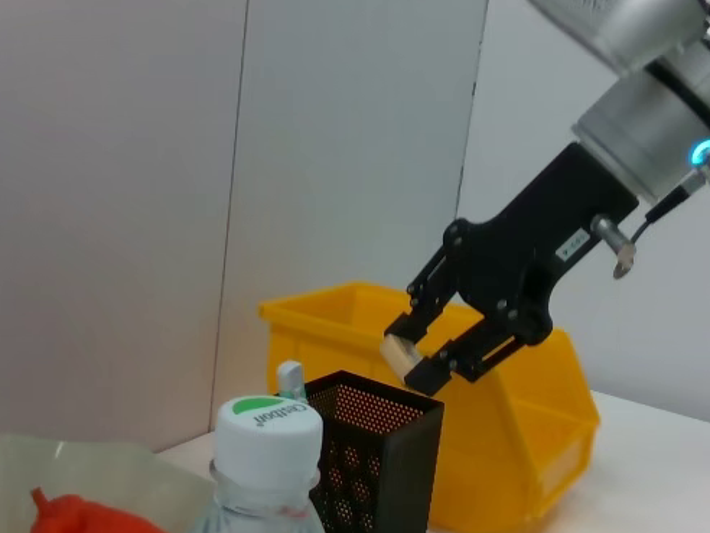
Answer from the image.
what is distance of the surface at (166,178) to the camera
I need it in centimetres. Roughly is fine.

Approximately 60 cm.

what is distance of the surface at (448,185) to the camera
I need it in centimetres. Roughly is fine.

Approximately 98 cm.

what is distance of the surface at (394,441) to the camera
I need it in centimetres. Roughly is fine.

Approximately 45 cm.

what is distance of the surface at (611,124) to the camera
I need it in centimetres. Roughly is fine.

Approximately 41 cm.

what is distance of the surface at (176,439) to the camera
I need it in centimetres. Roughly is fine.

Approximately 67 cm.

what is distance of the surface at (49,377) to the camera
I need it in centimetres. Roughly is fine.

Approximately 55 cm.

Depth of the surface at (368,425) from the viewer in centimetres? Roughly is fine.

Approximately 53 cm.

